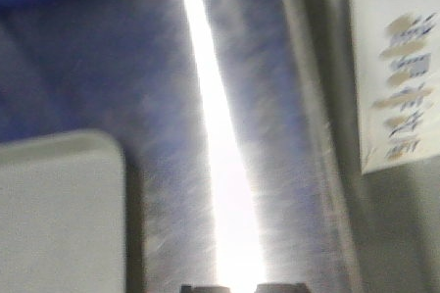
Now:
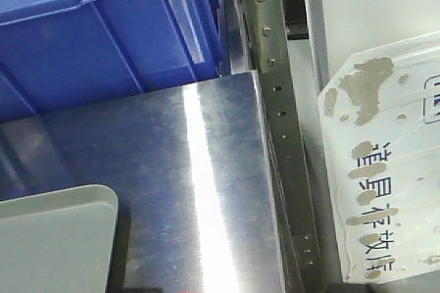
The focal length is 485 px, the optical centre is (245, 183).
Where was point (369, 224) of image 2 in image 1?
[398, 107]
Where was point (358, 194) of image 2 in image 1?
[389, 75]
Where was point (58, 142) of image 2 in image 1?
[33, 59]
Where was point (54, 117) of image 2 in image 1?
[23, 20]
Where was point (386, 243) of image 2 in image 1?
[413, 125]
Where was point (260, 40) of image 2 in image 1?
out of view
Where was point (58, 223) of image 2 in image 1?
[48, 182]
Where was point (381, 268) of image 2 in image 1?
[404, 150]
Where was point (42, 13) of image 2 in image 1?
out of view
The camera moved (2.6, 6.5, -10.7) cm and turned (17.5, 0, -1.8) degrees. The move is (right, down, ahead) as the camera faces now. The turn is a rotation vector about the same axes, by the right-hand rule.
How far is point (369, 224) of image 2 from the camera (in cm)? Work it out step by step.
In image 1: (398, 107)
Lens distortion: small
With the camera's turn undone = (398, 107) rotated by (-17.5, 0, 1.8) degrees = (398, 261)
Shift in y = 261 − 224 = 37 px
Pixels from centre = 261 − 183 = 78 px
Depth = (focal length × move down − pixels from centre × move ahead) / shift = (485 × 6.5 − 78 × (-10.7)) / 37 = (3152.5 − (-834.6)) / 37 = 3987.1 / 37 = 107.8 cm
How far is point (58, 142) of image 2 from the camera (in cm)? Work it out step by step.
In image 1: (33, 59)
Lens distortion: small
With the camera's turn undone = (33, 59) rotated by (-17.5, 0, 1.8) degrees = (41, 203)
Shift in y = 203 − 142 = 61 px
Pixels from centre = 203 − 183 = 20 px
Depth = (focal length × move down − pixels from centre × move ahead) / shift = (485 × 6.5 − 20 × (-10.7)) / 61 = (3152.5 − (-214)) / 61 = 3366.5 / 61 = 55.2 cm
